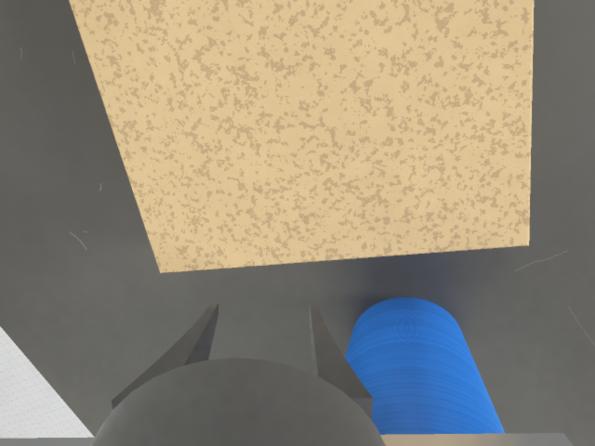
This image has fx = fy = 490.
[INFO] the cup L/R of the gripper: right
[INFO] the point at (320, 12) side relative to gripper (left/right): right
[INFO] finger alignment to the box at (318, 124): right 0.7 in, up 2.3 in
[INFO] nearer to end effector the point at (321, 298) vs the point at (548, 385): the point at (321, 298)
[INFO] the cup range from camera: 6.5 in
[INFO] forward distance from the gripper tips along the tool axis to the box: 0.5 in
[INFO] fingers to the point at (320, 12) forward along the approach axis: 0.3 in
